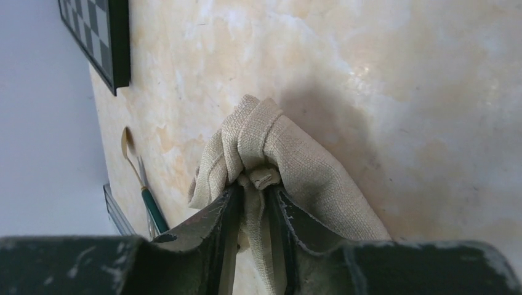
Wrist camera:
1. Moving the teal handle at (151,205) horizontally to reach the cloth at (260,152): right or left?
Right
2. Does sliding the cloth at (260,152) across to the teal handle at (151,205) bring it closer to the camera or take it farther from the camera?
Farther
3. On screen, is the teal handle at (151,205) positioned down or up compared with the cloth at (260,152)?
Down
